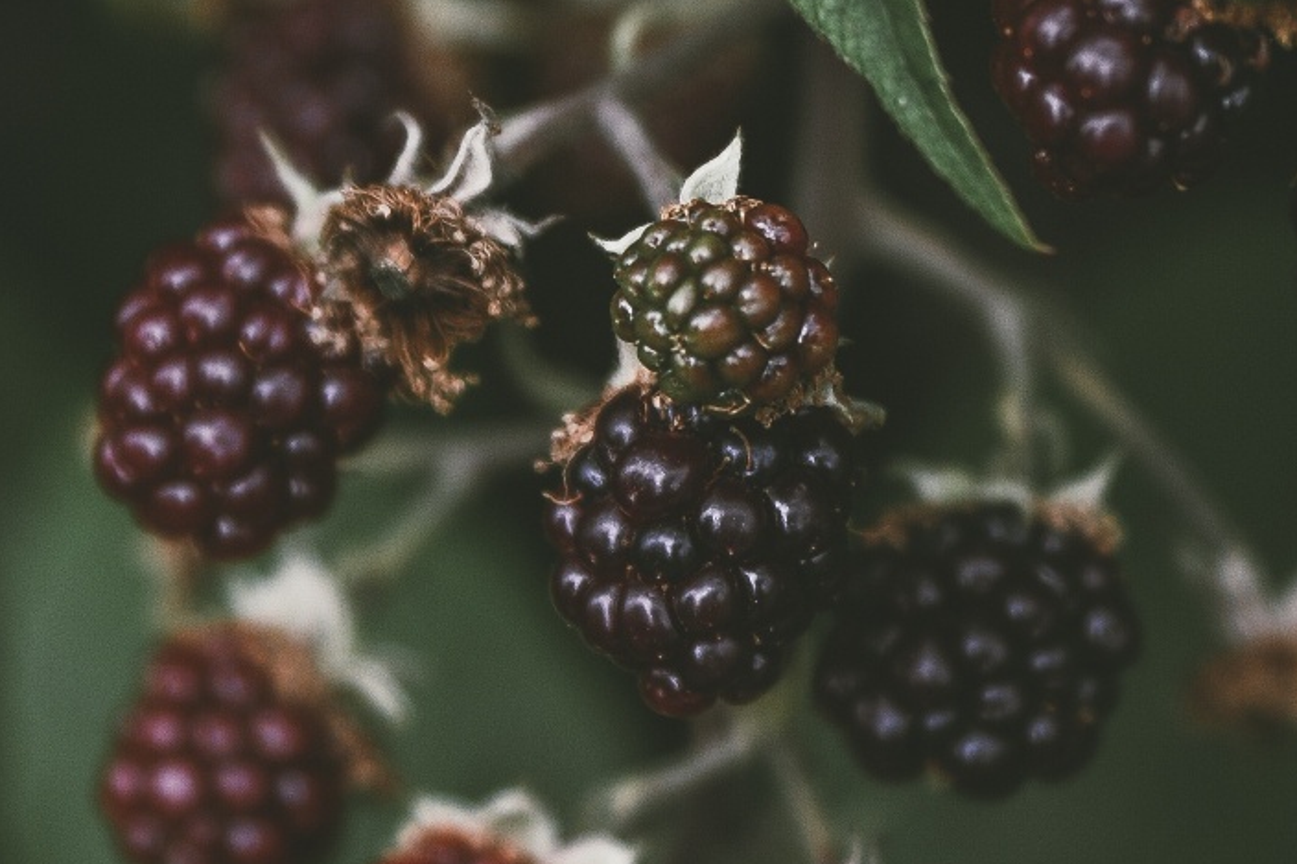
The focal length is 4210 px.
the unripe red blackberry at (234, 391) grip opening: 1.6 centimeters
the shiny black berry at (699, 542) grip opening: 1.7 centimeters
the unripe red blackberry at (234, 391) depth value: 24.4 centimeters
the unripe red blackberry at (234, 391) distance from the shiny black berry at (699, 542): 3.4 centimeters
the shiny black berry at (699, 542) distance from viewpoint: 22.5 centimeters
